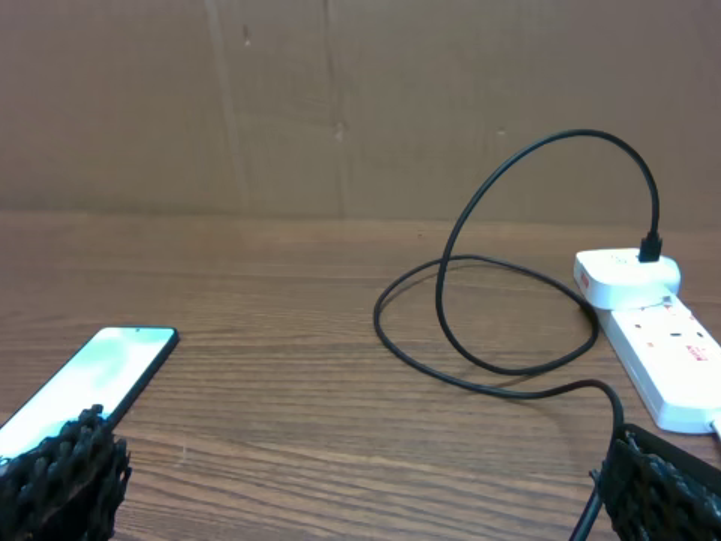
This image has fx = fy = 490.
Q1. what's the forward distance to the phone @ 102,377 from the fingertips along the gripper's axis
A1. ~22.9 centimetres

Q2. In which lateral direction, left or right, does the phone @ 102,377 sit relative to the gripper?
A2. left

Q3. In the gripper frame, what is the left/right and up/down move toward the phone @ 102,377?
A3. left by 20.7 centimetres, down by 15.9 centimetres

